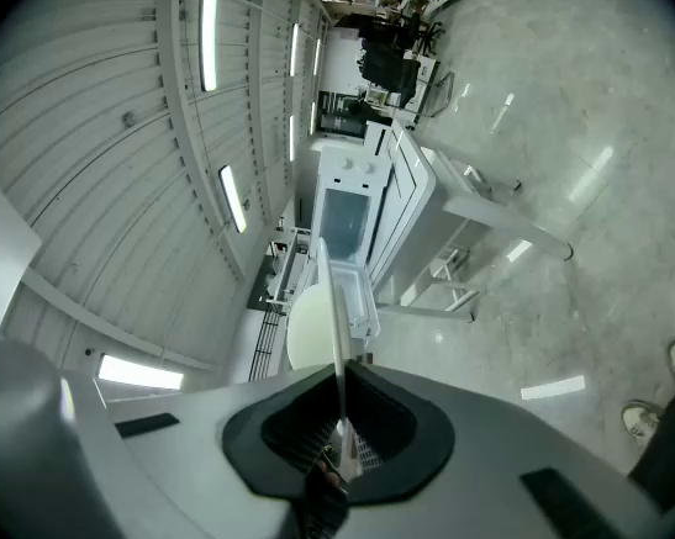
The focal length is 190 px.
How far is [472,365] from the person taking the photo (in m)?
0.908

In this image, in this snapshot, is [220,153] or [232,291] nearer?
[220,153]

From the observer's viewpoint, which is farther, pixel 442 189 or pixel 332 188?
pixel 332 188

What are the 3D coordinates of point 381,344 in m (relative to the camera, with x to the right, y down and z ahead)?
(0.632, 1.079, 2.508)

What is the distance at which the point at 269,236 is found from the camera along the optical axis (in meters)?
4.488

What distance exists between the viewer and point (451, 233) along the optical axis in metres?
0.540

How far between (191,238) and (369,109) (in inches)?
135.31

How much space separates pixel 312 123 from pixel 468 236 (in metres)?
4.560

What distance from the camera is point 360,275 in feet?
2.331

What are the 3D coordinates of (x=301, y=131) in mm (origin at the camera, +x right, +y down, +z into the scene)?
(-915, -3458, 4041)

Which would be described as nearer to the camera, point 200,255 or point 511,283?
point 511,283

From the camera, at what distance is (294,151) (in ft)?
13.781

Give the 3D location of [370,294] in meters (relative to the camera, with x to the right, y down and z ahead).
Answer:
(0.111, 0.082, 0.610)

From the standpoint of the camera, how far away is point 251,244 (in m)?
4.133

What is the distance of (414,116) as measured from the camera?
2186 millimetres

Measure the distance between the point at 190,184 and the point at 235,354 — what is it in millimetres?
3473

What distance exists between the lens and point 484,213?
404mm

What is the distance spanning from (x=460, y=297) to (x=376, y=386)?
1281mm

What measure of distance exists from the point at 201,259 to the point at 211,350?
5.633 feet

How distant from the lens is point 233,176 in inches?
113.94

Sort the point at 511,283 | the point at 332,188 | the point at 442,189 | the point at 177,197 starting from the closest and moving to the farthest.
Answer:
the point at 442,189 → the point at 332,188 → the point at 511,283 → the point at 177,197

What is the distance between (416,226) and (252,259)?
4.292 meters

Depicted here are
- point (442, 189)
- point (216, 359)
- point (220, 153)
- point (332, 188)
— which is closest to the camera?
point (442, 189)
